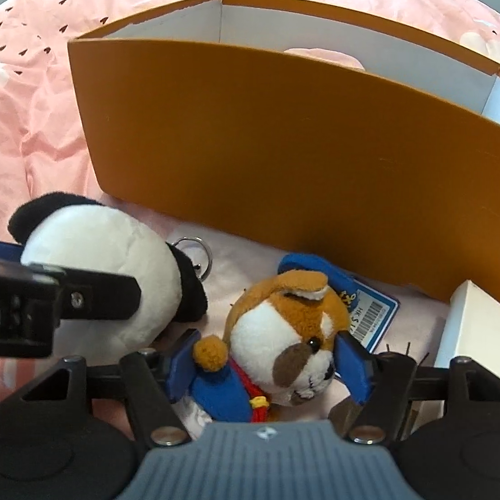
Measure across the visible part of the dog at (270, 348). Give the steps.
Real span ≈ 5.2 cm
Edge pixels: (230, 310), (318, 394)
Apparent span = √((318 - 230)² + (394 - 310)²) = 122 px
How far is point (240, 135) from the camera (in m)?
0.154
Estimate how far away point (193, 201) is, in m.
0.199
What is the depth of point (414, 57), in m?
0.263
